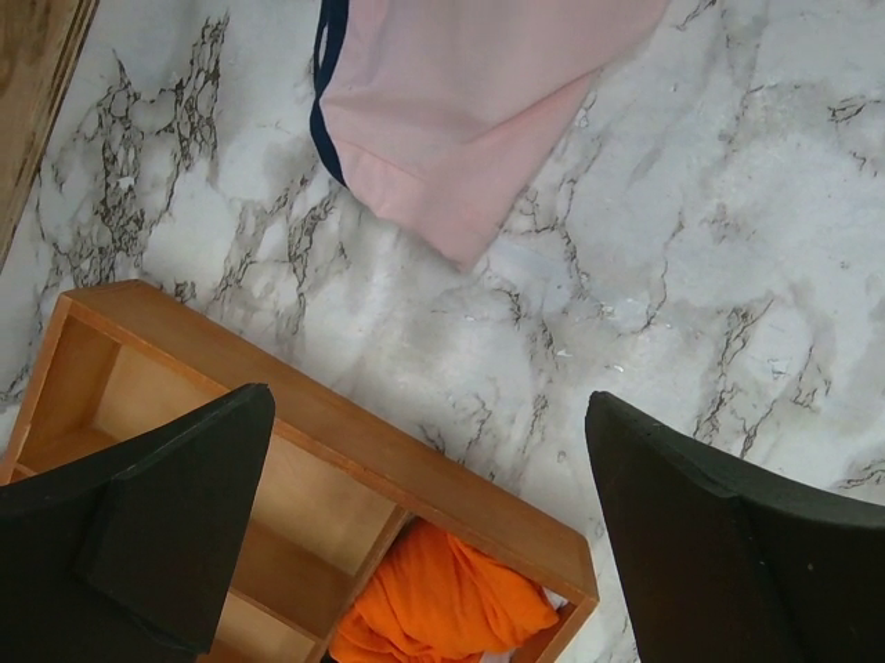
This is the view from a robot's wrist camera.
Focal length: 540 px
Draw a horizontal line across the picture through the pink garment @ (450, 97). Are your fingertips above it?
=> no
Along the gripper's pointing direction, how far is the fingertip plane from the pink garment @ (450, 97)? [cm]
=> around 14.7 centimeters
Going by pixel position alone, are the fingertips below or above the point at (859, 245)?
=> below
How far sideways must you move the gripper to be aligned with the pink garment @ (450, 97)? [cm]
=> 0.8 centimeters to the right
